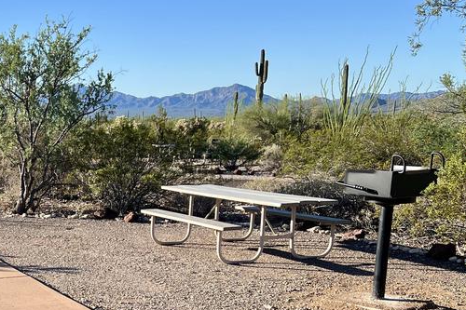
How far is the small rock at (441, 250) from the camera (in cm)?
853.1
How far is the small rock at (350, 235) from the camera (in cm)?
1004.7
